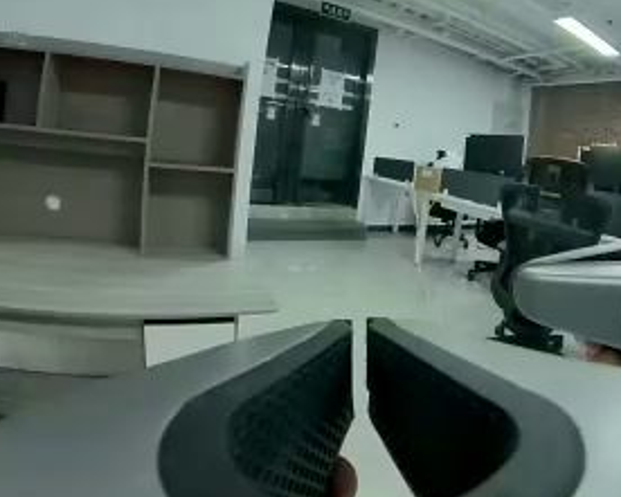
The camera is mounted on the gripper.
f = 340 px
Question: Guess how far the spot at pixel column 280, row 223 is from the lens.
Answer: 376 cm.

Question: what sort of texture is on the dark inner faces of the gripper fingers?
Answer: a grid-like, ribbed texture

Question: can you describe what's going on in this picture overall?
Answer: it's an indoor office space with a shelving unit on the left, dark double doors at the back, and desks with monitors and chairs on the right. two gripper fingers stick up at the bottom of the view, and part of another grey object pokes in from the right edge.

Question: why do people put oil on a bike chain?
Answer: it cuts down friction and helps keep the chain from wearing out and rusting.

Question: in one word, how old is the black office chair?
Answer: unknown

